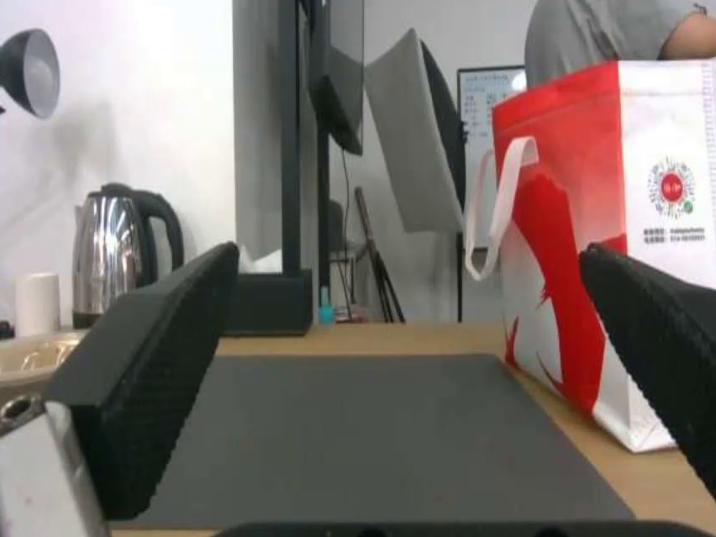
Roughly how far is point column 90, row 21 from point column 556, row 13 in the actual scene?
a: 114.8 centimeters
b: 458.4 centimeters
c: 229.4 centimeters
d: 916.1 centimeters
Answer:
a
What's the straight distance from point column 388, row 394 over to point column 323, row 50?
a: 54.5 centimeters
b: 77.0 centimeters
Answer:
a
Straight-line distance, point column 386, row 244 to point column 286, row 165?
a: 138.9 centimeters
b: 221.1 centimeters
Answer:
b
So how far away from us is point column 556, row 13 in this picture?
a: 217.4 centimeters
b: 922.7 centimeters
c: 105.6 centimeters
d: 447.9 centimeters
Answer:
c
